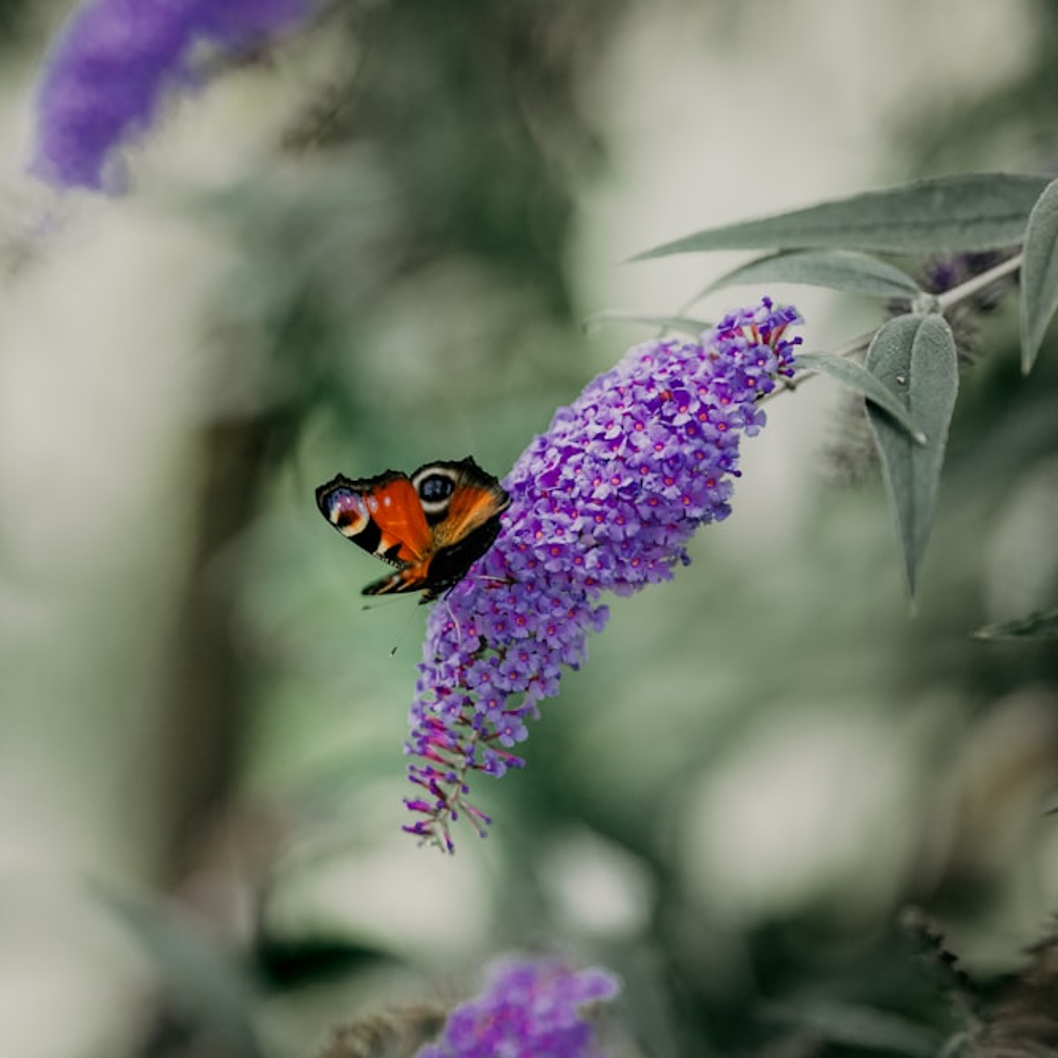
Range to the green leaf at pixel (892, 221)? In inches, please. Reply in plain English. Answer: 21.5 inches.
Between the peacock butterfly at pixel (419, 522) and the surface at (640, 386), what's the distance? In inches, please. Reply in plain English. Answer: I'd say 2.4 inches.
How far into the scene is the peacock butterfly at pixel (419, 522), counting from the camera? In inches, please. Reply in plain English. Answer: It's 20.5 inches away.
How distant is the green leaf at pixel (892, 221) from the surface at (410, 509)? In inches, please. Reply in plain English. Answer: approx 5.6 inches
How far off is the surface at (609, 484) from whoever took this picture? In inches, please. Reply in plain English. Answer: Around 19.8 inches.
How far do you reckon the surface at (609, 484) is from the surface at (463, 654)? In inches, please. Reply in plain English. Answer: Approximately 2.0 inches.
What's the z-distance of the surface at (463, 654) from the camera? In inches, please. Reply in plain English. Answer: It's roughly 20.3 inches from the lens.
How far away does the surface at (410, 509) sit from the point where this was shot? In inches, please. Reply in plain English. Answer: Around 20.6 inches.
